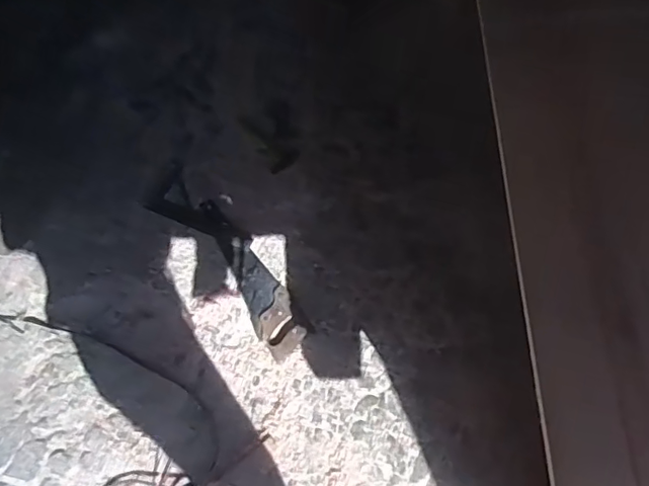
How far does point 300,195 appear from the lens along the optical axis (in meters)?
1.582

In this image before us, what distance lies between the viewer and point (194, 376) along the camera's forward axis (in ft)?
4.497

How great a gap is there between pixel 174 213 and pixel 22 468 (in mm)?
709

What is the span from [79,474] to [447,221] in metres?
1.049

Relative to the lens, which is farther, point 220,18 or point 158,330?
point 220,18

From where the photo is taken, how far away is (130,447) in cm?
131.2

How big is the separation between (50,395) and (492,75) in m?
1.232

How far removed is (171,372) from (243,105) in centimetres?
85.9

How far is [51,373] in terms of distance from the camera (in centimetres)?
142.8

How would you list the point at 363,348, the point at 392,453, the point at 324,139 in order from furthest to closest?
the point at 324,139
the point at 363,348
the point at 392,453

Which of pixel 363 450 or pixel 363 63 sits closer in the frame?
pixel 363 450

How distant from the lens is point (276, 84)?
5.946 feet

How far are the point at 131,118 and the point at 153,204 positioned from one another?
339 mm

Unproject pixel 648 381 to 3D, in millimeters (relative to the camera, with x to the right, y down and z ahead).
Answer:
(326, 138, 547)

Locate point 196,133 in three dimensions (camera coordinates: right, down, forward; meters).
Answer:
(-0.382, -0.334, 1.781)

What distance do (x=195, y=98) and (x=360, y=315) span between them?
35.79 inches

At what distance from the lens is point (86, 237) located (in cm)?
162.0

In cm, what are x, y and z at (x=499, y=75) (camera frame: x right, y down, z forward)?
(24.0, -22.8, 76.7)

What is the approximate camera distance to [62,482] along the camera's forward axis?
1.276 metres

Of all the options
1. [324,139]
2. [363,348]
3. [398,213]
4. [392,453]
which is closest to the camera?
[392,453]

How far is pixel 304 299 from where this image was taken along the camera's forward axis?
144.6 centimetres

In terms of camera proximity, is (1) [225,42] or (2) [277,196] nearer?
(2) [277,196]

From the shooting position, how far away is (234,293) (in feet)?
4.882
